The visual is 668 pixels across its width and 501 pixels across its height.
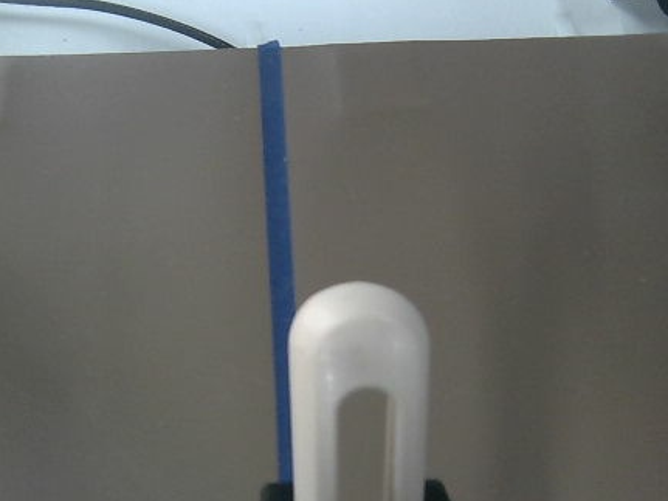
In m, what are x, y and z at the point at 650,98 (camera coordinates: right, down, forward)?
(0.132, -0.063, 0.309)

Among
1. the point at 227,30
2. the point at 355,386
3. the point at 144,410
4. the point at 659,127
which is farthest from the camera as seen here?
the point at 227,30

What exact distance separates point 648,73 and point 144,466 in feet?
0.863

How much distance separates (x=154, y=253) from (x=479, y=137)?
0.145 metres

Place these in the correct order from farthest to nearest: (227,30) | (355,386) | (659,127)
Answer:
(227,30)
(659,127)
(355,386)

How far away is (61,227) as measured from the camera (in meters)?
0.301

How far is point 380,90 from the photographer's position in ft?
1.022

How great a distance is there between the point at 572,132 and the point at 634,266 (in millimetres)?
60

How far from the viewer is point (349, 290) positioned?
0.456 ft

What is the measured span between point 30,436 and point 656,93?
0.964ft

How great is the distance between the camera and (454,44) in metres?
0.315

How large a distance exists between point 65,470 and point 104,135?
0.141m

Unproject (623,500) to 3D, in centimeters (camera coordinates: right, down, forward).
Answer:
(10.9, 9.4, 27.5)

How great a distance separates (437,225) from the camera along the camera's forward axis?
0.299m

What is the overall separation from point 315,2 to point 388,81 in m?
0.076

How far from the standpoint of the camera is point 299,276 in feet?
0.968

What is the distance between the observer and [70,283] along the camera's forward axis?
0.296 metres

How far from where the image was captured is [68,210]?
0.303 m

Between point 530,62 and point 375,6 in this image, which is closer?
point 530,62

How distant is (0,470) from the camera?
0.280 m

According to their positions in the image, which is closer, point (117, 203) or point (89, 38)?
point (117, 203)

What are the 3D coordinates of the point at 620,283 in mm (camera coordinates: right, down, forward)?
(114, 13, 292)

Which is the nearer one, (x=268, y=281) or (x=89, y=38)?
(x=268, y=281)
